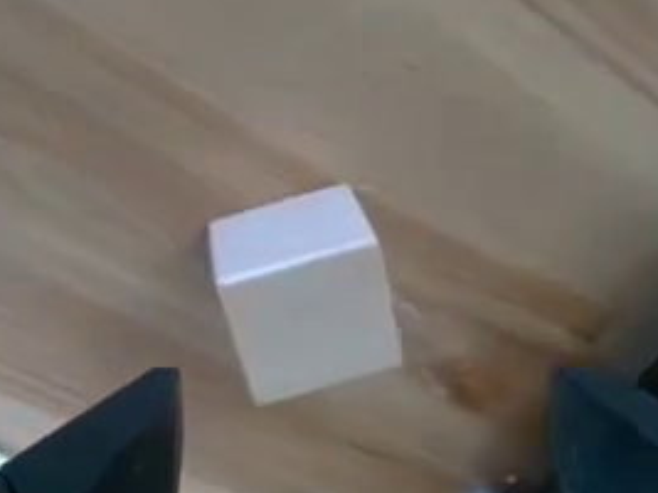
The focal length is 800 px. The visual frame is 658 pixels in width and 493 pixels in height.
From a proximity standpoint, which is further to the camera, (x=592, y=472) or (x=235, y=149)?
(x=235, y=149)

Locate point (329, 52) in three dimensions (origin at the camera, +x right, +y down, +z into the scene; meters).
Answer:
(0.000, -0.039, 0.163)

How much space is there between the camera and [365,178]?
177 millimetres

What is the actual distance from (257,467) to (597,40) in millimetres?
132

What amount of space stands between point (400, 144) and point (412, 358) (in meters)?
0.057

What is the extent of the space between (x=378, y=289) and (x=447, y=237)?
3.9 cm

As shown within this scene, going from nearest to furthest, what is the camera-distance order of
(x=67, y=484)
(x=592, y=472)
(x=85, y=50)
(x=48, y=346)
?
(x=67, y=484), (x=592, y=472), (x=85, y=50), (x=48, y=346)

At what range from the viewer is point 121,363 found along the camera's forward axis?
187 mm

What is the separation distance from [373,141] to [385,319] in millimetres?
41

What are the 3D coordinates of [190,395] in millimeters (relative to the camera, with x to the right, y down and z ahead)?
(-34, 37, 194)

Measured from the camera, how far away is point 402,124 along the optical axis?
0.173m

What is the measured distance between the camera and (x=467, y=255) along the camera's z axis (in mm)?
190

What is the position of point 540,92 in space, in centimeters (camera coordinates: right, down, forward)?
(4.6, -3.3, 17.6)

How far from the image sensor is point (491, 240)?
190 millimetres

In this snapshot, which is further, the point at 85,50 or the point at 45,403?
the point at 45,403

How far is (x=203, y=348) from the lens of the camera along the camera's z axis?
18.9cm

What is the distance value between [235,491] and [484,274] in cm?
8.7

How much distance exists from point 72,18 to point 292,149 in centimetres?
5.1

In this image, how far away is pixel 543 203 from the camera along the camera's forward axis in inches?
7.39

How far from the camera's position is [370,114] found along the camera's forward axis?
0.561 ft

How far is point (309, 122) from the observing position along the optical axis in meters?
0.169

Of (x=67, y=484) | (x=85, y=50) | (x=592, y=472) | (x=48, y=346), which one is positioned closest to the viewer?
(x=67, y=484)
